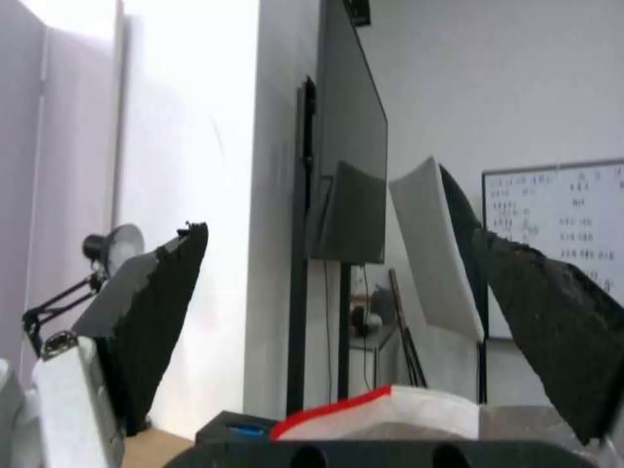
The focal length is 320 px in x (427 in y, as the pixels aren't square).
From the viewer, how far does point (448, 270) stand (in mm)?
1526

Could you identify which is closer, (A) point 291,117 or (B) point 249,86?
(B) point 249,86

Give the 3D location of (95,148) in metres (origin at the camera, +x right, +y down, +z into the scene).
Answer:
(-0.737, -0.222, 1.072)

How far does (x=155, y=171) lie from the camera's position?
3.285 ft

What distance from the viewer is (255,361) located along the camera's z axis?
0.887 metres

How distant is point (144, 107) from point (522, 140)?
8.165 ft

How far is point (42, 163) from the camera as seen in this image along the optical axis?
1.166 meters

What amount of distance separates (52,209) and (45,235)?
7.9 centimetres

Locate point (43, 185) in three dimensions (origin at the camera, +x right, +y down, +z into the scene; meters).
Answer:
(-0.985, -0.139, 1.160)

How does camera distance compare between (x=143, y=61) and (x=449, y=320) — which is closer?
(x=143, y=61)

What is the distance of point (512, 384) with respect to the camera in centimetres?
246.3

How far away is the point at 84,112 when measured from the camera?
109.3 centimetres

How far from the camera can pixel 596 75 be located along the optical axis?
2.193m

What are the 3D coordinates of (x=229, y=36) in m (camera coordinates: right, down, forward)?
(-0.237, -0.421, 0.893)

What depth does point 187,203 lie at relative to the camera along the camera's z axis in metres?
0.948

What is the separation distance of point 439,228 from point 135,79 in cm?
129.4

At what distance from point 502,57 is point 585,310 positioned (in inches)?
115.51

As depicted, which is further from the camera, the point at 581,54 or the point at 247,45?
the point at 581,54

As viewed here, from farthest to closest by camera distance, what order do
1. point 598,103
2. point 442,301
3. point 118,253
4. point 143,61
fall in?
point 598,103 > point 442,301 > point 143,61 > point 118,253

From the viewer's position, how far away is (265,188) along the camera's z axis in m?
0.918

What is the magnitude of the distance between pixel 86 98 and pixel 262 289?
0.811 metres

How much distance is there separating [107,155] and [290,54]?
2.134 feet

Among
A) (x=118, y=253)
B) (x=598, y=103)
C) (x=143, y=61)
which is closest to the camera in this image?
(x=118, y=253)
